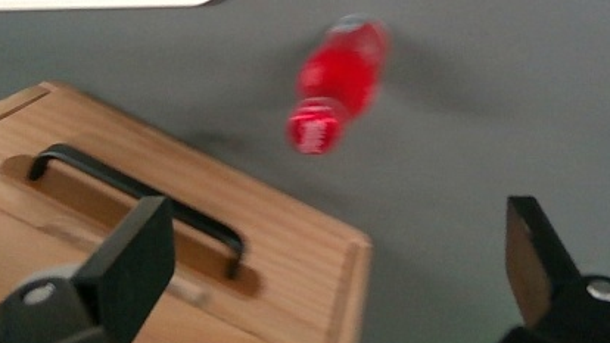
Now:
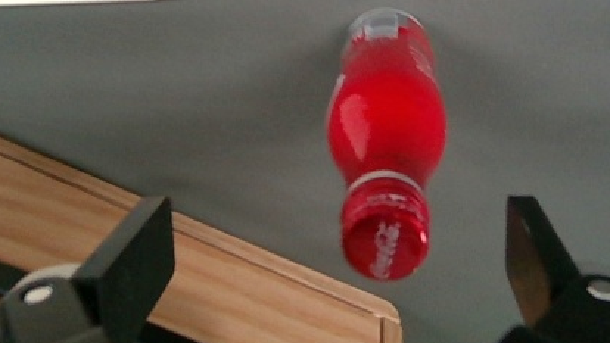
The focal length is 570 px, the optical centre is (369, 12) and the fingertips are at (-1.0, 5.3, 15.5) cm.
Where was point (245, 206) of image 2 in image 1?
[257, 154]
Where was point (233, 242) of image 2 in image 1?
[248, 180]
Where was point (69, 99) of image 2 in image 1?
[140, 73]
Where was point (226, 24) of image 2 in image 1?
[246, 23]
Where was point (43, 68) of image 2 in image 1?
[123, 51]
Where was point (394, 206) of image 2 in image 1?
[318, 112]
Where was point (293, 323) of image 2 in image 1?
[287, 232]
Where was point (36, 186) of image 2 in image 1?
[118, 130]
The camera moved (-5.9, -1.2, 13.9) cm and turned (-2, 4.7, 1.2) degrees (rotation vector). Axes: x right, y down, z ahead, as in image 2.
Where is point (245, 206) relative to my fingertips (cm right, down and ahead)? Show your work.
Match in image 1: (257, 154)
Lens distortion: small
Corrected for the turn = (257, 154) rotated by (2, -4.7, -1.2) degrees = (212, 138)
Shift in y = 138 - 206 = -68 px
Pixels from centre = 138 - 12 = 126 px
Depth = (focal length × move down - pixels from centre × move ahead) / shift = (570 × (-1.2) - 126 × 13.9) / (-68) = (-684 - 1751.4) / (-68) = -2435.4 / (-68) = 35.8 cm
Right of the camera ≈ -7.8 cm
Down from the camera ≈ 12.3 cm
From the fingertips = (right, down, depth) - fingertips = (-7.8, 12.3, 35.8) - (-1.0, 5.3, 15.5) = (-6.8, 7.0, 20.3) cm
Between the fingers? no
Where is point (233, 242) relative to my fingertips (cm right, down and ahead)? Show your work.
Match in image 1: (248, 180)
Lens distortion: small
Corrected for the turn = (248, 180) rotated by (2, -4.7, -1.2) degrees = (203, 165)
Shift in y = 165 - 242 = -77 px
Pixels from centre = 165 - 12 = 153 px
Depth = (focal length × move down - pixels from centre × move ahead) / shift = (570 × (-1.2) - 153 × 13.9) / (-77) = (-684 - 2126.7) / (-77) = -2810.7 / (-77) = 36.5 cm
Right of the camera = (x - centre x) × depth / focal length = (233 - 369) × 36.5 / 570 = -8.7 cm
Down from the camera = (y - centre y) × depth / focal length = (242 - 12) × 36.5 / 570 = 14.7 cm
From the fingertips = (right, down, depth) - fingertips = (-8.7, 14.7, 36.5) - (-1.0, 5.3, 15.5) = (-7.7, 9.4, 21.0) cm
Between the fingers? no
